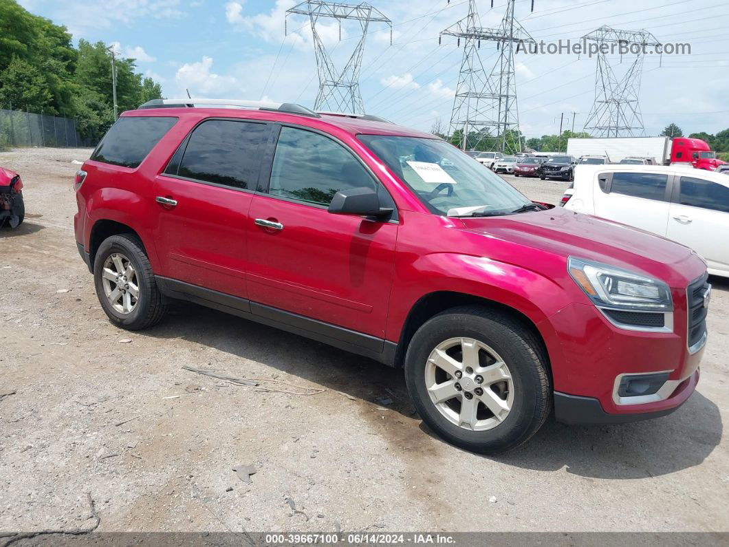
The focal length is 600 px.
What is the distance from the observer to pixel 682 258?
354cm

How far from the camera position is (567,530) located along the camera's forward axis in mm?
2817

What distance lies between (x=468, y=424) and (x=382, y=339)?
72 centimetres

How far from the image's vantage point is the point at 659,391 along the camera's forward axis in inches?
127

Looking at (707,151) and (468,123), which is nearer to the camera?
(707,151)

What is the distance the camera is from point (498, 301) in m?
3.20

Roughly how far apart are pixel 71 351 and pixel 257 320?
5.06ft

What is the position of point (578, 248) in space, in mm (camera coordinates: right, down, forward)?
(1170, -140, 3307)

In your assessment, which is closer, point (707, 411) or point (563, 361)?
point (563, 361)

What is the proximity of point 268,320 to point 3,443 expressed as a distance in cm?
173

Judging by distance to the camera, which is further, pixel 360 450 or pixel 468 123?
pixel 468 123

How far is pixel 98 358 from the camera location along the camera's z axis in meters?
4.57

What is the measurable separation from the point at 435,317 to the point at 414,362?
0.31m

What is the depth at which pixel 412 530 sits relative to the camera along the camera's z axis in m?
2.76

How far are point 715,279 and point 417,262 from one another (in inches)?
280

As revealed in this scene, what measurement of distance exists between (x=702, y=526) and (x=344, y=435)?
74.2 inches

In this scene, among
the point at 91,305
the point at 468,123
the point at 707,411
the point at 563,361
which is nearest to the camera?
the point at 563,361

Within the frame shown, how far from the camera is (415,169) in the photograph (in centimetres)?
396

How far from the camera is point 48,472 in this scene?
3.06 metres

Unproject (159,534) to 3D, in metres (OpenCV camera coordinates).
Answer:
(-0.90, 1.14, 2.65)

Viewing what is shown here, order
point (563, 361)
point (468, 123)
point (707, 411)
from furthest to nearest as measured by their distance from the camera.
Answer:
1. point (468, 123)
2. point (707, 411)
3. point (563, 361)

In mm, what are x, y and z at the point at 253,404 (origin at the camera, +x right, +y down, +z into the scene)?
(-723, 850, 3926)

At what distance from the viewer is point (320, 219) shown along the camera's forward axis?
12.7 ft
